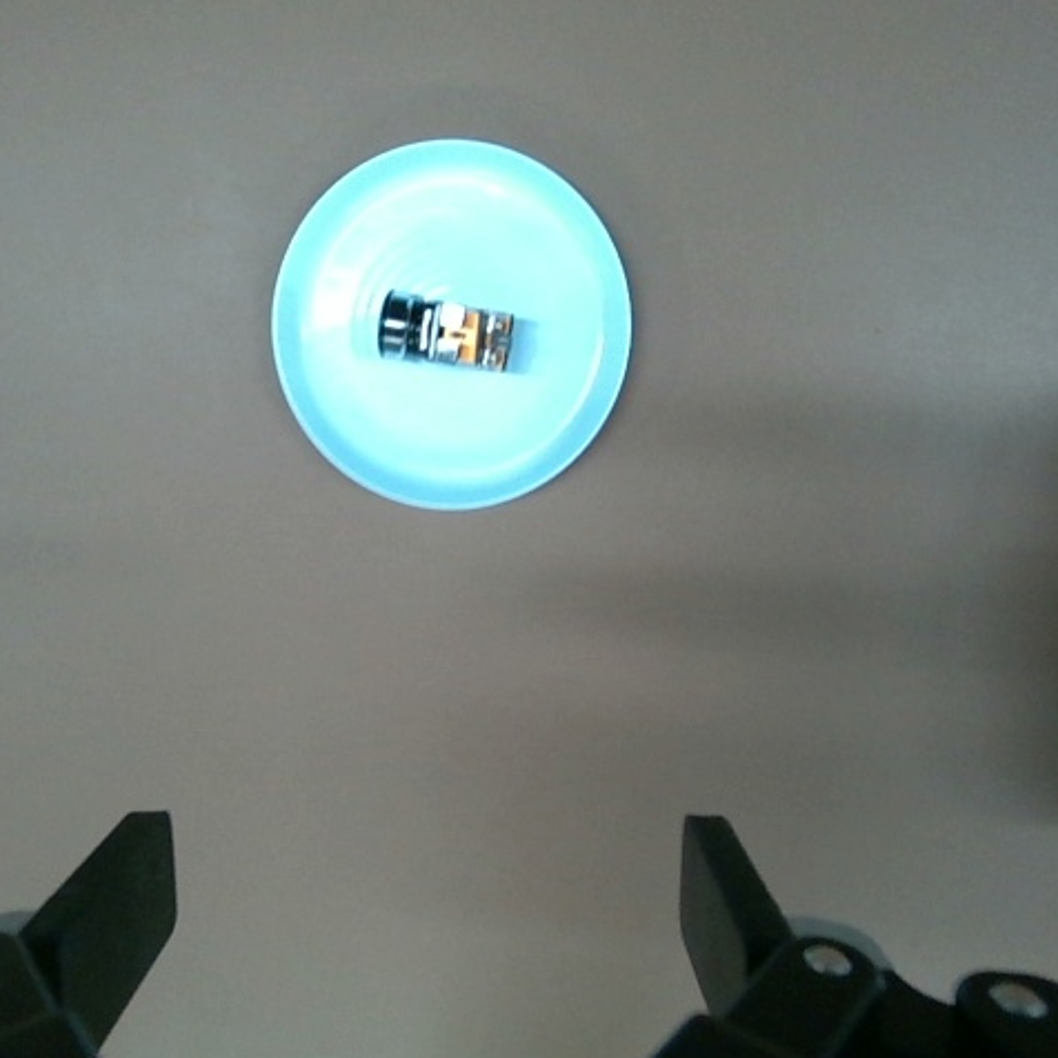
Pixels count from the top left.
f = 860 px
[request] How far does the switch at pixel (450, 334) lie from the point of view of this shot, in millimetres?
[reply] 427 millimetres.
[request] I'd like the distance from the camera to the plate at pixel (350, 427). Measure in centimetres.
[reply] Around 46.8 centimetres.
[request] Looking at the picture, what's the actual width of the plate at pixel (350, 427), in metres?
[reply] Approximately 0.186 metres.
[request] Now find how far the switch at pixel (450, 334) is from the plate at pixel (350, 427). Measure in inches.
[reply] The distance is about 3.2 inches.
